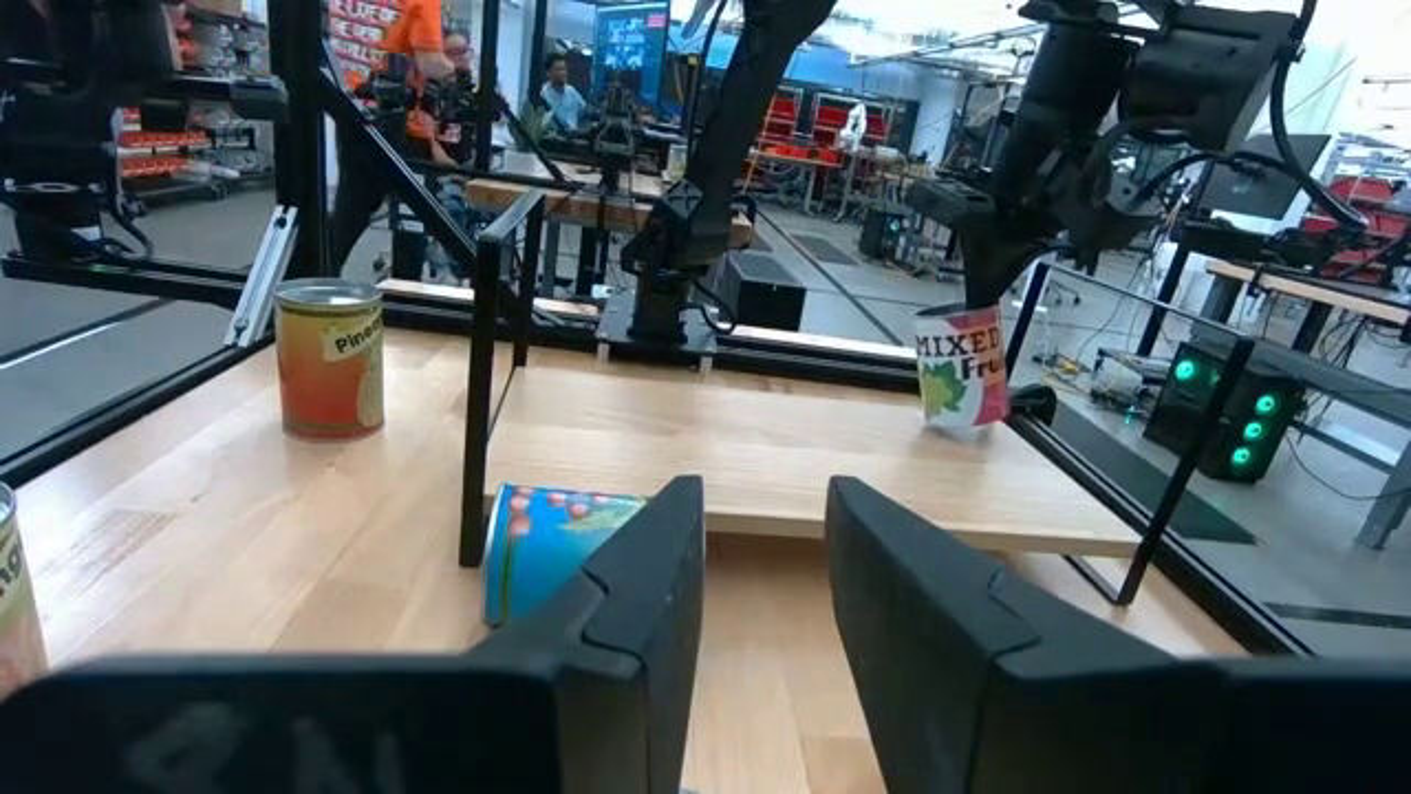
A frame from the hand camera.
The estimate for the length of the can located at <331, 307> is 0.110 metres.
The distance from the camera to the can located at <331, 307> is 0.459 metres.
